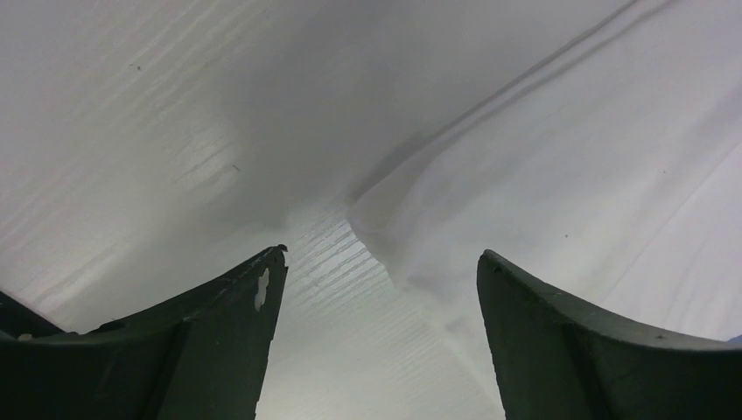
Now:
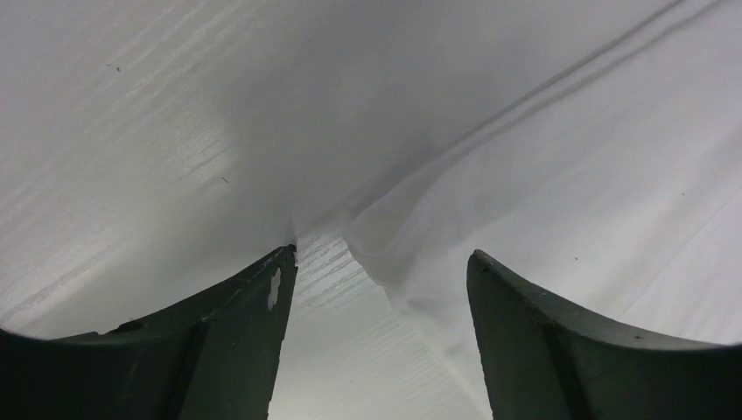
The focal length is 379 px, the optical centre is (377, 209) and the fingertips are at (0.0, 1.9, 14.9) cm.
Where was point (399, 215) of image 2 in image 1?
[397, 196]
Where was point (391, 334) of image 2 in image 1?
[394, 311]
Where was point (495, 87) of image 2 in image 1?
[480, 78]
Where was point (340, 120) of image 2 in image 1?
[339, 110]
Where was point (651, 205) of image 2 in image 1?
[635, 182]
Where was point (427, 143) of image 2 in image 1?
[421, 130]
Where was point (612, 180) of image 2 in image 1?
[596, 159]
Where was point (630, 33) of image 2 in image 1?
[606, 21]
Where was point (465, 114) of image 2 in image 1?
[455, 100]
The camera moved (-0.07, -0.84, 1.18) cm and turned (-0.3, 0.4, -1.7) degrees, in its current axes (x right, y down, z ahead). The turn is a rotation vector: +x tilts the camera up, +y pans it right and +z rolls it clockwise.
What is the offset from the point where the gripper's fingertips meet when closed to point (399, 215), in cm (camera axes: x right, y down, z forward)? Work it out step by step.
Same point in image 1: (397, 196)
Lens distortion: small
Corrected for the turn = (397, 196) rotated by (0.3, -0.4, 1.7) degrees = (395, 195)
Parallax in y = 195 − 215 = -20 px
Pixels from centre = 195 − 209 = -14 px
Depth = (focal length × move down − pixels from centre × move ahead) / parallax = (379 × (-0.84) − (-14) × 1.18) / (-20) = (-318.36 − (-16.52)) / (-20) = -301.84 / (-20) = 15.1 cm
Right of the camera = (x − centre x) × depth / focal length = (399 − 377) × 15.1 / 379 = 0.9 cm
Down from the camera = (y − centre y) × depth / focal length = (215 − 209) × 15.1 / 379 = 0.2 cm
Offset = (right, down, depth) − fingertips = (0.9, 0.2, 15.1) − (0.0, 1.9, 14.9) = (0.9, -1.7, 0.2) cm
Would closing now pinch that exact spot? maybe
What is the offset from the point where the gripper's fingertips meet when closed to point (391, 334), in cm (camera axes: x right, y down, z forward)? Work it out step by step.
Same point in image 1: (394, 311)
Lens distortion: small
Corrected for the turn = (394, 311) rotated by (0.3, -0.4, 1.7) degrees = (388, 309)
Parallax in y = 309 − 334 = -25 px
Pixels from centre = 309 − 209 = 100 px
Depth = (focal length × move down − pixels from centre × move ahead) / parallax = (379 × (-0.84) − 100 × 1.18) / (-25) = (-318.36 − 118) / (-25) = -436.36 / (-25) = 17.5 cm
Right of the camera = (x − centre x) × depth / focal length = (391 − 377) × 17.5 / 379 = 0.6 cm
Down from the camera = (y − centre y) × depth / focal length = (334 − 209) × 17.5 / 379 = 5.8 cm
Offset = (right, down, depth) − fingertips = (0.6, 5.8, 17.5) − (0.0, 1.9, 14.9) = (0.6, 3.9, 2.6) cm
Would closing now pinch that exact spot? no
